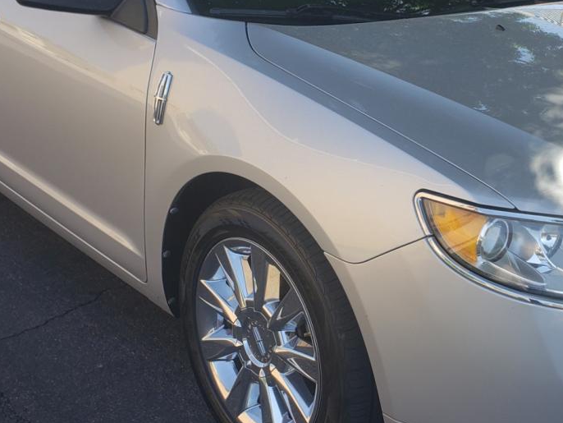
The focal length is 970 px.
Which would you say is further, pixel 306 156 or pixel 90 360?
pixel 90 360

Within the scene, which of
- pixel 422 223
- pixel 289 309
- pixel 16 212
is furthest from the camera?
pixel 16 212

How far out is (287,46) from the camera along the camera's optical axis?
111 inches

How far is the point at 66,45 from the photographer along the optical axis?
338 cm

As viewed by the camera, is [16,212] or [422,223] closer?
[422,223]

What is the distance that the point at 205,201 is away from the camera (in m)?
2.99

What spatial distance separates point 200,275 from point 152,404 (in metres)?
0.58

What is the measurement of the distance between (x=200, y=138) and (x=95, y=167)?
0.68m

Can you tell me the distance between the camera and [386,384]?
236cm

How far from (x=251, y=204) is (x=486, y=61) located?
2.67 feet

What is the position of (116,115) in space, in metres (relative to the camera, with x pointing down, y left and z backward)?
(-0.31, 0.52, -3.15)

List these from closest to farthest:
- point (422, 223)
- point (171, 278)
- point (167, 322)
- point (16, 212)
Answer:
point (422, 223), point (171, 278), point (167, 322), point (16, 212)

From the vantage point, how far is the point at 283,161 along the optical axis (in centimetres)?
252

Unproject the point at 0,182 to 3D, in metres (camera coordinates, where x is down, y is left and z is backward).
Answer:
(-0.12, 1.14, -4.10)

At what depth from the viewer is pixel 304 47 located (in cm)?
281

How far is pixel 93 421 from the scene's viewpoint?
3219 mm

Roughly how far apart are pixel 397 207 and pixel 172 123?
913 mm

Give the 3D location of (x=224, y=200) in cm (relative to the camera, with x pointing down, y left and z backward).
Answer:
(-3, 16, -280)

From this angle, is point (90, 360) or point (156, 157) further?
point (90, 360)

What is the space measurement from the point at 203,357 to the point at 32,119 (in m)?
1.19

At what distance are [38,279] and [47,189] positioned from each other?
0.62m

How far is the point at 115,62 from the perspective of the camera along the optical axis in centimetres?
316

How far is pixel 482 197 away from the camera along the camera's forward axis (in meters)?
2.17
